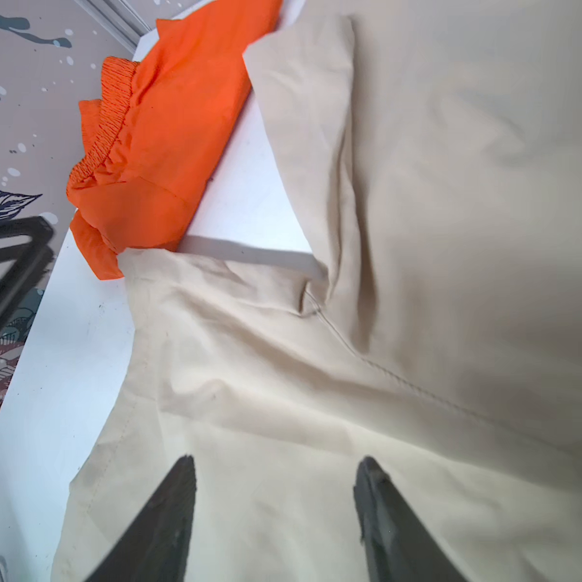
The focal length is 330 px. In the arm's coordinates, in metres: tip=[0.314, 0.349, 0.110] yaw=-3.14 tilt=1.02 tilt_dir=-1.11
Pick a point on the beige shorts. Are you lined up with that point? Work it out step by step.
Beige shorts: pixel (467, 252)
Where the gripper would land if lowered vertically: (380, 454)
Offset right in the image ~ 0.059 m
Offset up in the image ~ 0.089 m
Image right, in the arm's axes = (cos(yaw), sin(yaw)) = (cos(-3.14), sin(-3.14)) = (-1.000, -0.002)
Image up, in the arm's axes = (-sin(yaw), cos(yaw)) = (0.002, -1.000)
Move = offset right * image right + offset up * image up = 0.059 * (-1.000, -0.002) + 0.089 * (0.002, -1.000) = (-0.059, -0.089) m
Target = tip + move = (0.314, 0.349) + (-0.059, -0.089) = (0.255, 0.260) m
Length of the move = sqrt((-0.059)**2 + (-0.089)**2) = 0.107 m
Lined up (within 0.02 m)? 0.107 >= 0.02, so no
